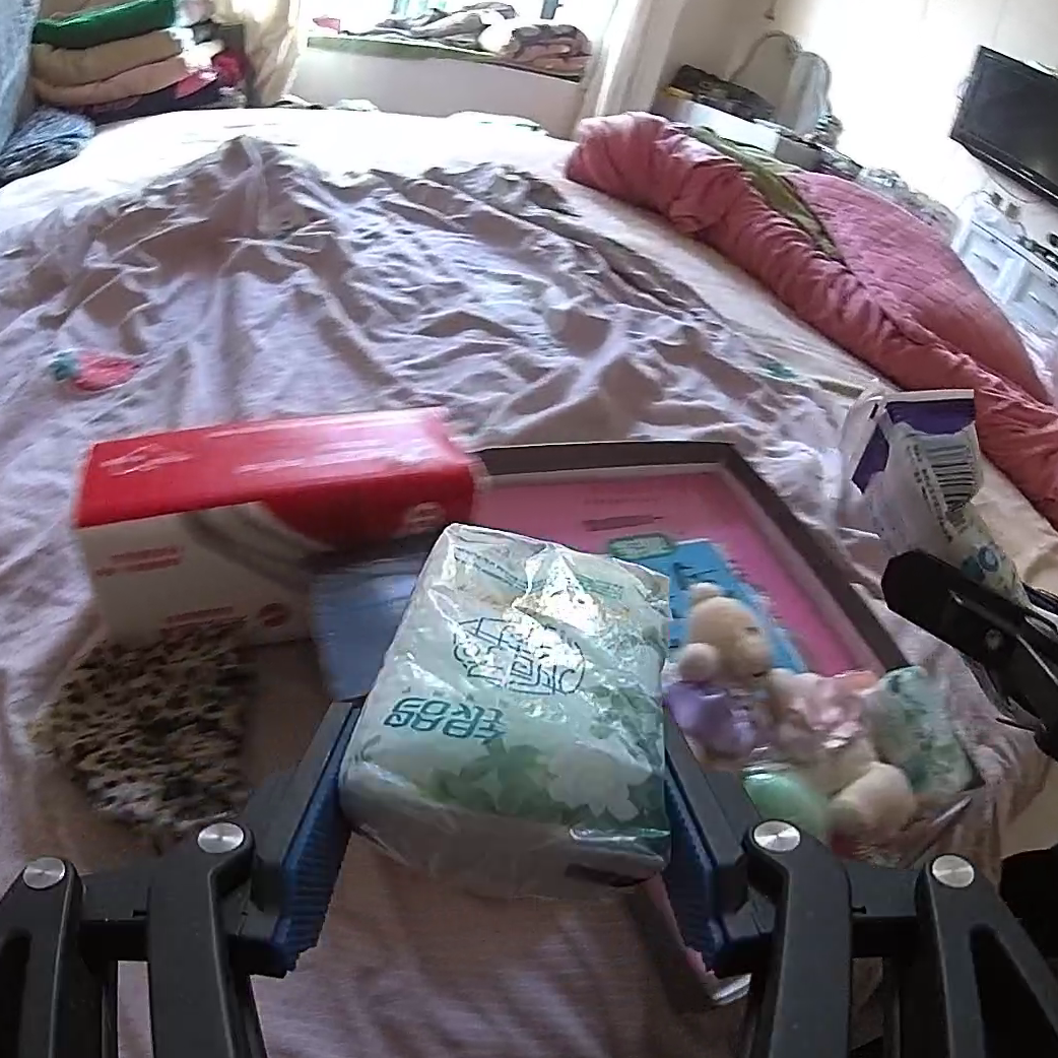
camera to the green-and-white tissue pack @ (505, 759) distance pls
a) 6.4 cm
b) 12.9 cm
c) 9.1 cm

c) 9.1 cm

Does a 8 cm opening suffice to grasp the green-and-white tissue pack @ (505, 759) across its width?
a) Yes
b) No

a) Yes

which one is more distant the red-and-white box @ (200, 526) or the pink quilt @ (900, 302)
a) the pink quilt
b) the red-and-white box

a) the pink quilt

